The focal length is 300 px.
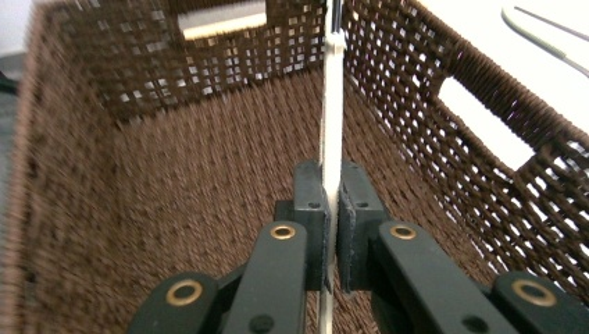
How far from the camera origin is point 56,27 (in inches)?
8.21

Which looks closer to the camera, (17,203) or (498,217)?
(17,203)

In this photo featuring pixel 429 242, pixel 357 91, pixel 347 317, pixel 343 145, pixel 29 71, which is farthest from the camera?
pixel 357 91

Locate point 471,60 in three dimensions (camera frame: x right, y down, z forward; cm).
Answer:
(11.7, -7.1, 19.8)

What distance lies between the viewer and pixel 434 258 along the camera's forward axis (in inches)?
2.45

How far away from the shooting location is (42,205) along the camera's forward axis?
135 mm

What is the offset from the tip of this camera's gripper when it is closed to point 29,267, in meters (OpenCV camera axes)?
(-0.112, 0.032, 0.003)

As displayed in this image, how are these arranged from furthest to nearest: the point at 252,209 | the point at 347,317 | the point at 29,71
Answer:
the point at 252,209 > the point at 347,317 > the point at 29,71

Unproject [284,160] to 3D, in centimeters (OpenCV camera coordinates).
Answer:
(-1.0, -0.6, 28.1)

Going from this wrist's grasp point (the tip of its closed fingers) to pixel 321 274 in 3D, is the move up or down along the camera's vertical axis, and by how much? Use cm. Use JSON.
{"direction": "down", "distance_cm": 2.2}

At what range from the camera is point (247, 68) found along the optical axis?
1.026 ft

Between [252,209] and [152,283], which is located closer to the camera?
[152,283]

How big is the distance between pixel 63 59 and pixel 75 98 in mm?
27

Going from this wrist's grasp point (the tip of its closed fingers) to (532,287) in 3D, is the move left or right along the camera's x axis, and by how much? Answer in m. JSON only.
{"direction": "right", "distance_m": 0.037}

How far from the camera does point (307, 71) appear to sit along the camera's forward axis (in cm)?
34.6

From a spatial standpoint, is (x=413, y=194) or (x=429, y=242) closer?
(x=429, y=242)

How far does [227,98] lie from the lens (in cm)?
31.8

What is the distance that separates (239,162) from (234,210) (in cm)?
4.9

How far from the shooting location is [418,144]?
269mm

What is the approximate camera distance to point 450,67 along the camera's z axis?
21.6 centimetres

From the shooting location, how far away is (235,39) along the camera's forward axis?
0.28m

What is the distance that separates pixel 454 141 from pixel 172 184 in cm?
23.5

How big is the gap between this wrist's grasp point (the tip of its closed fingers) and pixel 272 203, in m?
0.15

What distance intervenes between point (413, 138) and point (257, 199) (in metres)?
0.15

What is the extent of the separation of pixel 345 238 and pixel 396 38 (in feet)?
0.75

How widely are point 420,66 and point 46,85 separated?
0.26m

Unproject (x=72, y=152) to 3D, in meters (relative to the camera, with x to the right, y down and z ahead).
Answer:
(-0.136, -0.009, 0.183)
